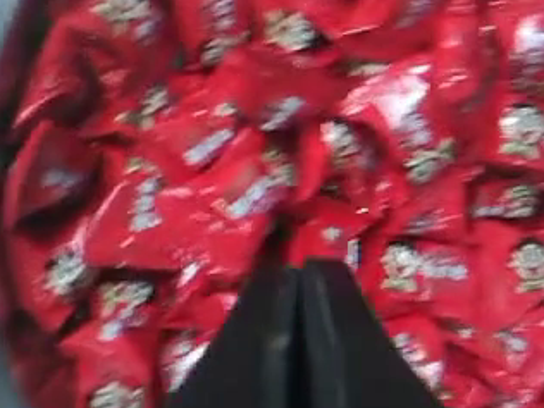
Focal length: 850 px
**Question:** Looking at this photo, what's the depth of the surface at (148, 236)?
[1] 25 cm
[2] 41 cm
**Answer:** 1

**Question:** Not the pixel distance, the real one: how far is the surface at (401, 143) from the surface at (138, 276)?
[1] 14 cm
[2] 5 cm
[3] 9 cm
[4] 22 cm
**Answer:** 3

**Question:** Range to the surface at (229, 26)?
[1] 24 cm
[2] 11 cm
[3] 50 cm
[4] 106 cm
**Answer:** 1

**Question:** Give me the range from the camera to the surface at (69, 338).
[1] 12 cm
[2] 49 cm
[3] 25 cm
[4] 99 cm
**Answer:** 3

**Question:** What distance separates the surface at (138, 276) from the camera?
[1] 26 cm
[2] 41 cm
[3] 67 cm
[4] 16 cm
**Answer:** 1

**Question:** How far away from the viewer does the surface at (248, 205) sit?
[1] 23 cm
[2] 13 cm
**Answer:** 1

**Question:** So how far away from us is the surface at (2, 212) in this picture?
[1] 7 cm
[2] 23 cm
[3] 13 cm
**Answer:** 2

